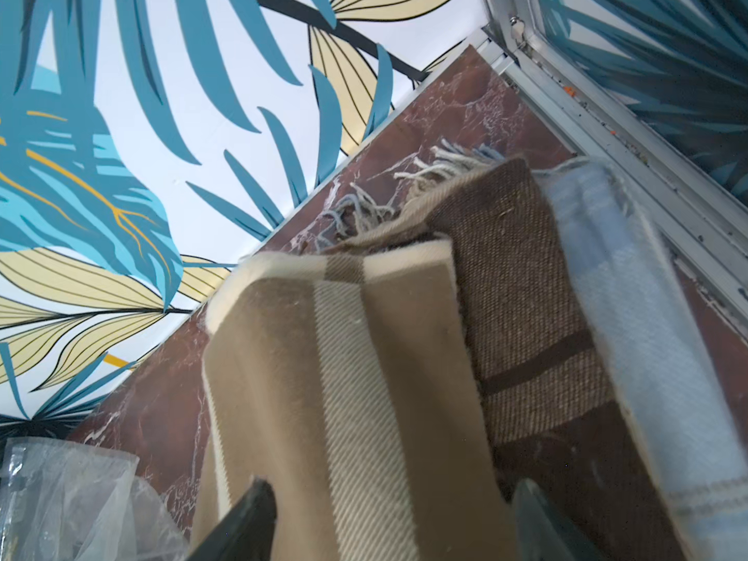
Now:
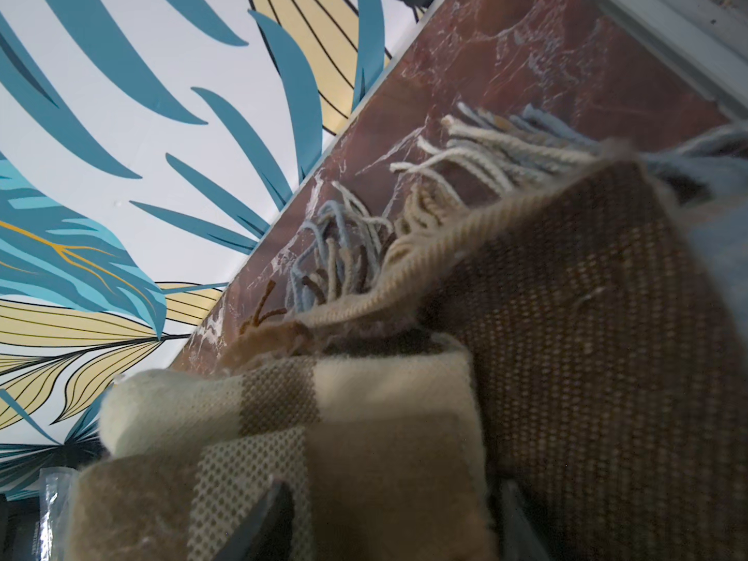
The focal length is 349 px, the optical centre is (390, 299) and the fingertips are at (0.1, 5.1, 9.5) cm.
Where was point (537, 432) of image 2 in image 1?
[480, 270]
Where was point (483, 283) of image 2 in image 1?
[459, 207]
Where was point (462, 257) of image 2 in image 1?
[450, 195]
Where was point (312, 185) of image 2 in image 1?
[330, 186]
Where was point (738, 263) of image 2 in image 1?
[560, 200]
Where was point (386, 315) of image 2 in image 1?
[406, 231]
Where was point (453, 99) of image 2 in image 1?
[438, 137]
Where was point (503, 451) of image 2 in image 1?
[465, 282]
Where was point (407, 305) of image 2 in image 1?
[421, 220]
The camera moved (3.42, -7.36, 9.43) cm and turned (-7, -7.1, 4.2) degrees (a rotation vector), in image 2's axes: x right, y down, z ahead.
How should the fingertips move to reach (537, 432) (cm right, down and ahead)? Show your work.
In image 1: (480, 270)
Lens distortion: small
With the camera's turn undone = (480, 270) rotated by (7, 7.1, -4.2) degrees = (526, 216)
Disparity in y = 216 - 432 = -216 px
Pixels from centre = 216 - 299 = -83 px
Depth = (focal length × move down - pixels from centre × move ahead) / disparity = (349 × (-7.36) - (-83) × 9.43) / (-216) = (-2568.64 - (-782.69)) / (-216) = -1785.95 / (-216) = 8.3 cm
Right of the camera ≈ 3.5 cm
Down from the camera ≈ 2.9 cm
From the fingertips = (right, down, depth) - fingertips = (3.5, 2.9, 8.3) - (0.1, 5.1, 9.5) = (3.4, -2.2, -1.2) cm
Would closing now pinch that exact spot? no
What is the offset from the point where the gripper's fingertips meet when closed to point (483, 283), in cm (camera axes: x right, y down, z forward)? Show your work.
In image 1: (459, 207)
Lens distortion: small, but non-square pixels can throw off triangulation
Depth by eye ≈ 9.7 cm
Right of the camera = (x - centre x) × depth / focal length = (483 - 390) × 9.7 / 349 = 2.6 cm
Down from the camera = (y - centre y) × depth / focal length = (283 - 299) × 9.7 / 349 = -0.4 cm
From the fingertips = (right, down, depth) - fingertips = (2.6, -0.4, 9.7) - (0.1, 5.1, 9.5) = (2.5, -5.5, 0.2) cm
Would closing now pinch that exact spot? no
